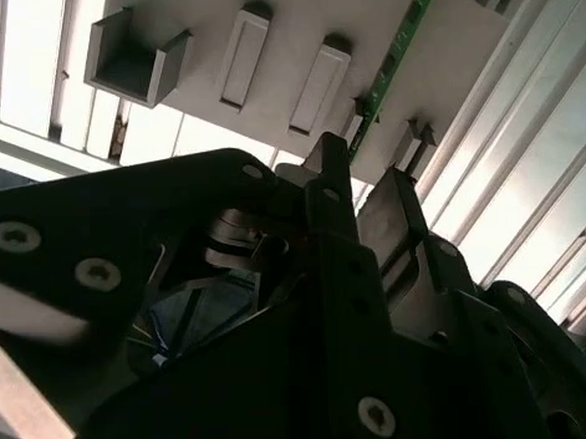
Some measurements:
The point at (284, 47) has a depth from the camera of 274 millimetres.
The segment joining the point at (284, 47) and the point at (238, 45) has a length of 26 millimetres.
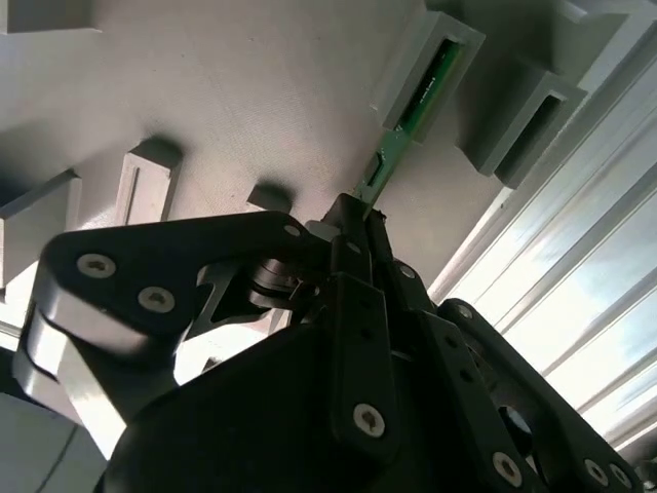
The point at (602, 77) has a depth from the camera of 142 millimetres.
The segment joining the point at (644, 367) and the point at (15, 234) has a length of 297 millimetres.
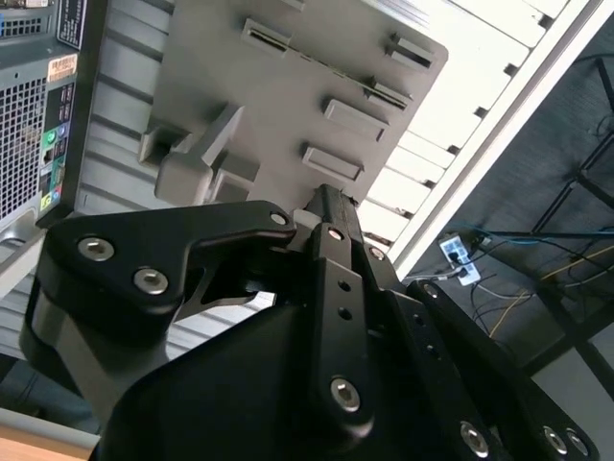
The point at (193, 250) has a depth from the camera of 90 millimetres.
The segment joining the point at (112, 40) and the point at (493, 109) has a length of 336 millimetres.
